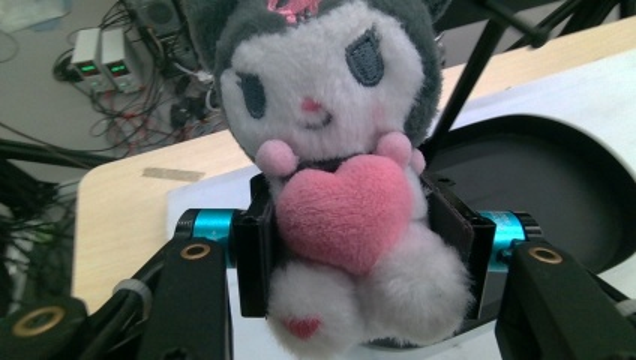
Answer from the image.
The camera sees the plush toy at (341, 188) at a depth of 59mm.
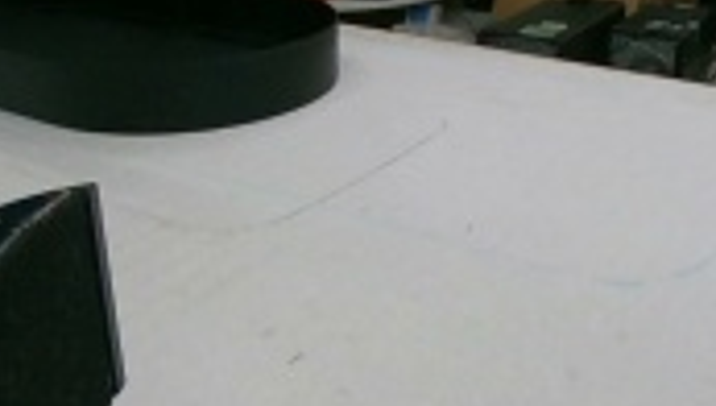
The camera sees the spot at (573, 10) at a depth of 1822mm.
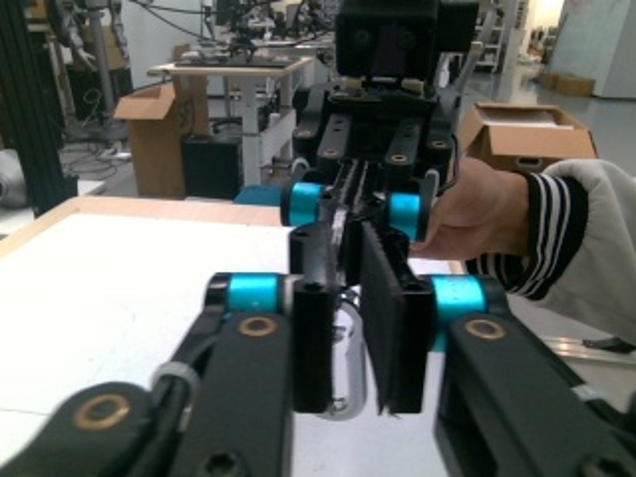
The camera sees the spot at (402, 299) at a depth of 77mm.
